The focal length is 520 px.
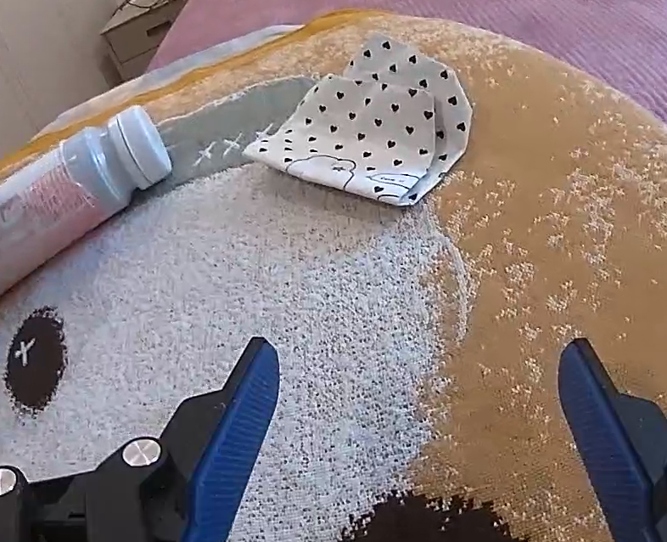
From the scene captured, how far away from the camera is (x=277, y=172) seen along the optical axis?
0.228m

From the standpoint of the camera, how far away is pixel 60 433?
18.1cm

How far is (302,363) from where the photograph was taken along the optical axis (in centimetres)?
16.5

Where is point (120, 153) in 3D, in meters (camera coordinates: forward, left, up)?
(0.228, 0.102, 0.052)

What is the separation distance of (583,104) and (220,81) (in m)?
0.211

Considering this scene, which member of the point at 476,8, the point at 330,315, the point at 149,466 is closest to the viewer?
the point at 149,466

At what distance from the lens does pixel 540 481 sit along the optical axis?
0.117 m

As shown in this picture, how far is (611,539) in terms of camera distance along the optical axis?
0.101 metres

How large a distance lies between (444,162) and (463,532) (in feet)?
0.433

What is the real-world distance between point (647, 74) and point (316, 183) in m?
0.490

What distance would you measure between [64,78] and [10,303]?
5.723ft

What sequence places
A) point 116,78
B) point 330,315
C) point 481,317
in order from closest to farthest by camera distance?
point 481,317, point 330,315, point 116,78

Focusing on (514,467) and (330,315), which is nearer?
(514,467)

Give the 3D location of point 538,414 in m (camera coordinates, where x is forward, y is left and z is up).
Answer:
(0.127, -0.053, -0.039)

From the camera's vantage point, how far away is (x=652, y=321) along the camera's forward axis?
0.422ft

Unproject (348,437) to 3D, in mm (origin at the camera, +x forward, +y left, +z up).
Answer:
(144, -3, -47)

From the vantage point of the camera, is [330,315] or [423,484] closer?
[423,484]

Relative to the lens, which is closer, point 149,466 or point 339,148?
point 149,466

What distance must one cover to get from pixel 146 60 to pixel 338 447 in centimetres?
210.1

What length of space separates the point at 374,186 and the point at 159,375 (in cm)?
10.5

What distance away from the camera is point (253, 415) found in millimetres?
104

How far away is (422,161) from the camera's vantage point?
0.196 meters

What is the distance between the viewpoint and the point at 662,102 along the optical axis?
45.3 cm
